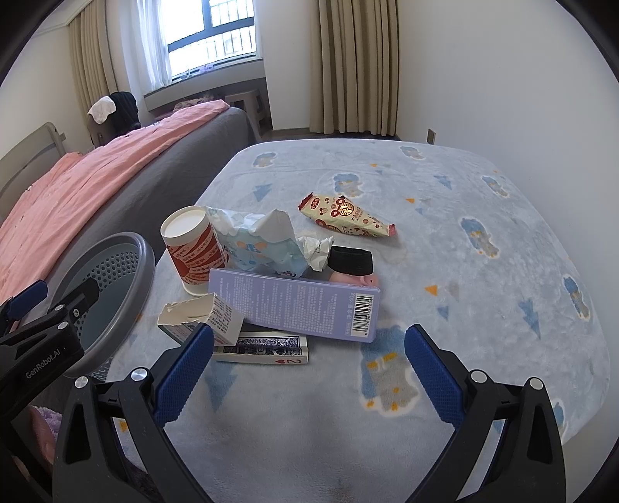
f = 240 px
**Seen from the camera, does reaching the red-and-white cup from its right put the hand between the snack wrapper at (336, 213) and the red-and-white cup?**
Yes

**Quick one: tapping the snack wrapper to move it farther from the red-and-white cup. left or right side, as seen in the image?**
Left

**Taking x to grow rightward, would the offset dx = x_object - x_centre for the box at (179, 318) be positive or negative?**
Negative

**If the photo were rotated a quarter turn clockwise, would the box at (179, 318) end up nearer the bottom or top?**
Top

